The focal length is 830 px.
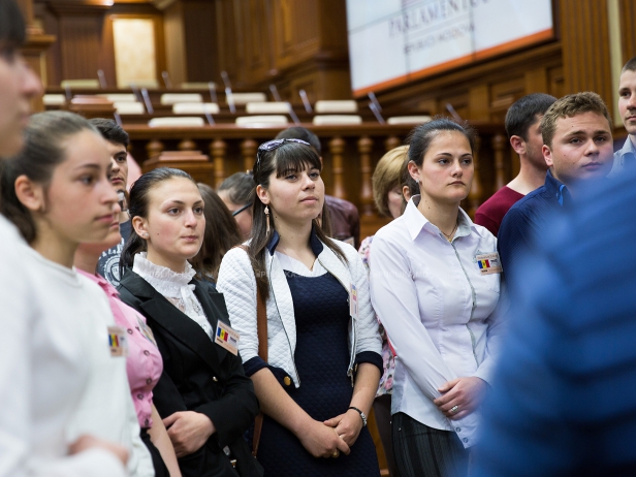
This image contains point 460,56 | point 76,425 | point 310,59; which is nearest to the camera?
point 76,425

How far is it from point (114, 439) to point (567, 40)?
647 centimetres

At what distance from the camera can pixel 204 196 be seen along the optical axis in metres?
3.25

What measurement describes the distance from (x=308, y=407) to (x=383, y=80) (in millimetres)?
7703

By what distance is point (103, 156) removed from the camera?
1.51 metres

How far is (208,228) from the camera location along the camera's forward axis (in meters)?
3.23

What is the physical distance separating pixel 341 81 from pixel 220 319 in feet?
28.4

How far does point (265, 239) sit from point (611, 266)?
2339 mm

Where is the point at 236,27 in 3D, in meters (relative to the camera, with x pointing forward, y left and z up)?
(12.82, 1.25, 3.26)

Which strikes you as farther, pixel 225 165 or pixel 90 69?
pixel 90 69

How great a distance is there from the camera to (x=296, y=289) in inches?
107

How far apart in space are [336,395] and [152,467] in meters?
1.06

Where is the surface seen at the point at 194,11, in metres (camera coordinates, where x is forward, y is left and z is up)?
(13.70, 2.04, 3.74)

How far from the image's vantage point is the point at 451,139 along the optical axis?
2947 mm

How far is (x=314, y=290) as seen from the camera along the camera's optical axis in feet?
8.91

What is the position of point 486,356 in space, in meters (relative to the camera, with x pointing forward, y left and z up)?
(2.74, -0.56, -0.39)

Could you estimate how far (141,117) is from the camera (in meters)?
8.50

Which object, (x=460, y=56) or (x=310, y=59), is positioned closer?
(x=460, y=56)

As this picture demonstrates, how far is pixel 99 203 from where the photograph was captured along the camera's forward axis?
1.50 meters

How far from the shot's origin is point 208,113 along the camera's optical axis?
9.01 meters

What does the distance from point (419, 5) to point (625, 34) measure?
10.2 feet

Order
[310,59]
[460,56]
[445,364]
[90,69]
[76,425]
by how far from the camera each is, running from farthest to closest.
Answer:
[90,69] → [310,59] → [460,56] → [445,364] → [76,425]

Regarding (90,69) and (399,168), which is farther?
(90,69)
